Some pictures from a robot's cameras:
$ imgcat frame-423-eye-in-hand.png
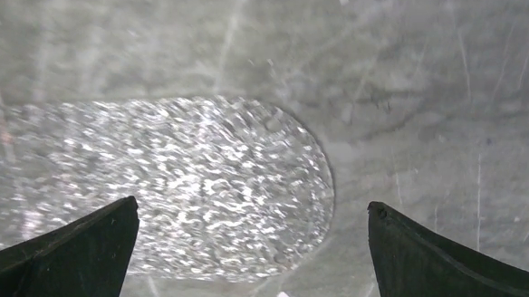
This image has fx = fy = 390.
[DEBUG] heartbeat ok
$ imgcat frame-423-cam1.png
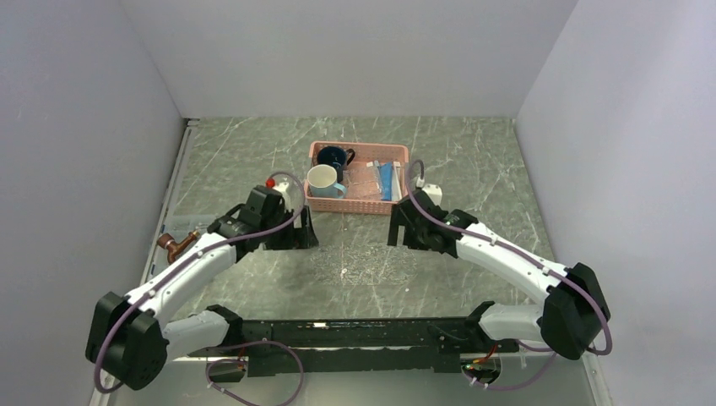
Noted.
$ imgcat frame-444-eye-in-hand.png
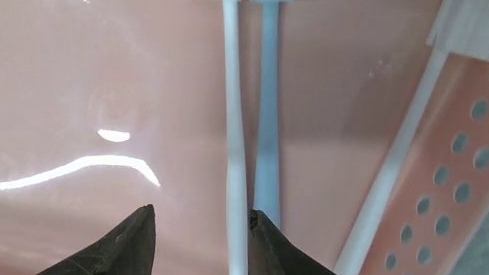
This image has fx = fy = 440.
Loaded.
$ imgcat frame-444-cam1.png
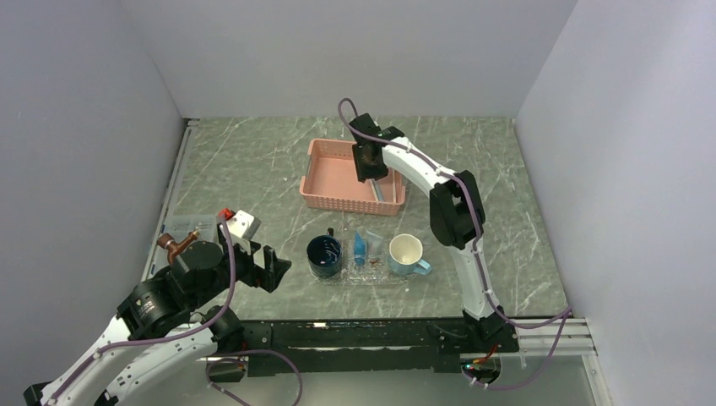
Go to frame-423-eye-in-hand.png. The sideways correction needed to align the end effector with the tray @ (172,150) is 0.049 m to the left.
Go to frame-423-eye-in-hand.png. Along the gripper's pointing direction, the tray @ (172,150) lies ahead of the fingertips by 0.073 m.
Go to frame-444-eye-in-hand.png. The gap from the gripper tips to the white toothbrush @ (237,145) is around 0.050 m.
